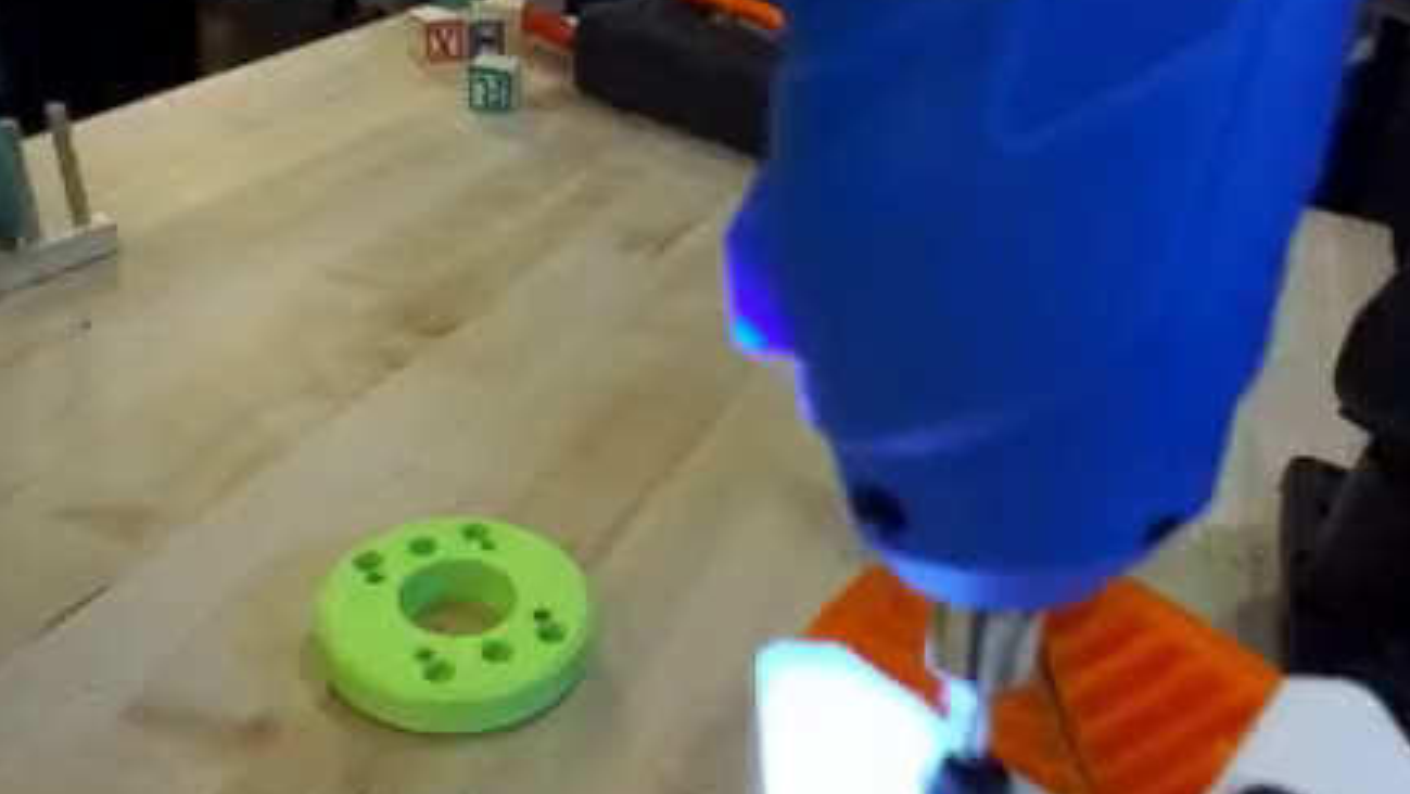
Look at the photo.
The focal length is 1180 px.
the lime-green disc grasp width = 0.09 m
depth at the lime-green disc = 0.41 m
